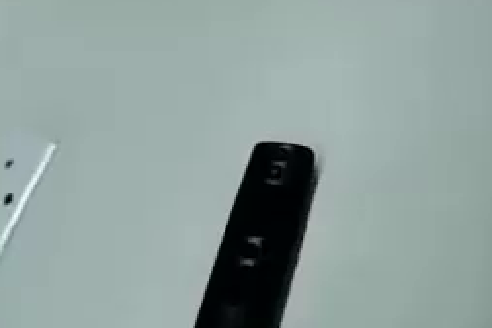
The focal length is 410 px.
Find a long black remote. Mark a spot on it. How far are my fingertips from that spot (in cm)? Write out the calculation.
Where the fingertips would meet: at (284, 324), depth ≈ 12.4 cm
Long black remote: at (246, 287), depth ≈ 20.3 cm
Forward = object depth - fingertip depth = 20.3 - 12.4 = 7.9 cm
Right of the fingertips ≈ -2.0 cm
Down from the fingertips ≈ 1.2 cm
Straight-line distance = √(forward² + right² + down²) = √(7.9² + (-2.0)² + 1.2²) = 8.2 cm
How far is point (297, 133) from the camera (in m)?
0.256
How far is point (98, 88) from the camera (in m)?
0.302
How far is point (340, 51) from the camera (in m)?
0.288
